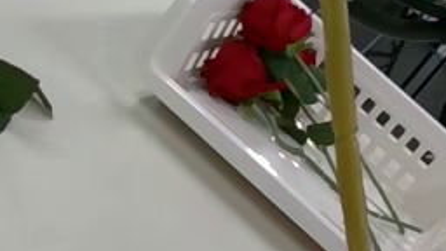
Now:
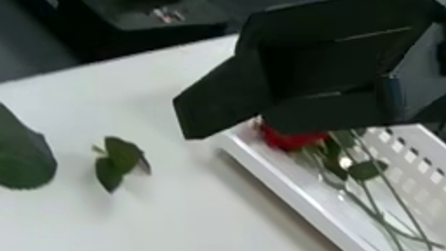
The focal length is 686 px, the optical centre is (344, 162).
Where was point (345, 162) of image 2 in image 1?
[303, 123]
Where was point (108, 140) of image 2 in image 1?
out of view
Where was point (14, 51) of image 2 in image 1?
out of view
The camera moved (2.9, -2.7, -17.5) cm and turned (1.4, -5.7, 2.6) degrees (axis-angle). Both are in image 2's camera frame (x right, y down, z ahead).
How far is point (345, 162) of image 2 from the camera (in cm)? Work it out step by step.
Same point in image 1: (303, 123)
Lens distortion: small
Without the rotation = (303, 123) rotated by (-1.4, 5.7, -2.6) degrees = (370, 140)
Parallax in x = 370 - 345 = 25 px
Pixels from centre = 370 - 344 = 26 px
Depth = (focal length · move right - pixels from centre · move ahead) / parallax = (686 · 2.9 - 26 · (-17.5)) / 25 = (1989.4 - (-455)) / 25 = 2444.4 / 25 = 97.8 cm
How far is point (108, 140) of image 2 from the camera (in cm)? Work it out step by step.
Same point in image 1: out of view, so can't triangulate
Estimated depth ≈ 69.4 cm
